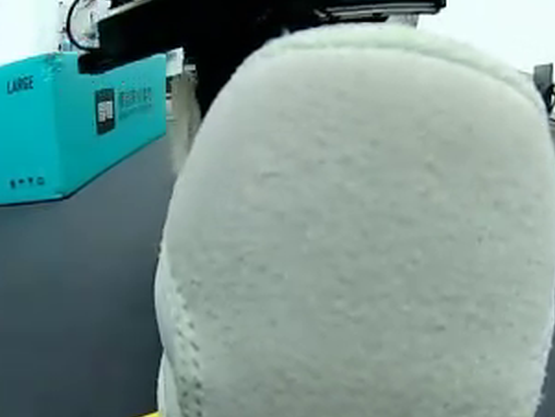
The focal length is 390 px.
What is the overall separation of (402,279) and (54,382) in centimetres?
16.2

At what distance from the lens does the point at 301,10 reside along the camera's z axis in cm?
11.5

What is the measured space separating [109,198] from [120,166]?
0.138m

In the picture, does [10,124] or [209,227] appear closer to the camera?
[209,227]

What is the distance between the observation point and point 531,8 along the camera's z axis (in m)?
2.637

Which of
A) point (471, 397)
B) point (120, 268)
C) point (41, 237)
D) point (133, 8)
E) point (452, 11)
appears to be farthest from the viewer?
point (452, 11)

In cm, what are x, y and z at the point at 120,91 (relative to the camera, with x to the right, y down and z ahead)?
(-22.2, -17.0, 50.4)

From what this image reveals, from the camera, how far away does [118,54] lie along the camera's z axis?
125 millimetres

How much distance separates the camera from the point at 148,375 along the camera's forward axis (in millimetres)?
148

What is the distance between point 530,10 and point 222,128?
12.723ft

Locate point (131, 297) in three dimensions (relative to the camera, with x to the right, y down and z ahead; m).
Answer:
(-0.083, 0.047, 0.205)

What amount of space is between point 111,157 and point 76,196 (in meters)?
0.116

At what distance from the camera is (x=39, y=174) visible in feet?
1.189

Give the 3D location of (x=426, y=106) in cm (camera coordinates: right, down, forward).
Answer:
(1.9, -1.4, 4.7)

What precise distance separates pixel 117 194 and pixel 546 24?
3.847m

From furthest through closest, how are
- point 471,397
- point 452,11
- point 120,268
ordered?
point 452,11 → point 120,268 → point 471,397

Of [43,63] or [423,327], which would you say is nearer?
[423,327]

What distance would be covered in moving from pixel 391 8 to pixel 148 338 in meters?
0.174

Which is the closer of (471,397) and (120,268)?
(471,397)

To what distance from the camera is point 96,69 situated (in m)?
0.136

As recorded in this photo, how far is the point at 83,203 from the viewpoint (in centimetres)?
36.0

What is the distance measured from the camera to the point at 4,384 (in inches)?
5.28

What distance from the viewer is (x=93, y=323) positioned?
0.181 m
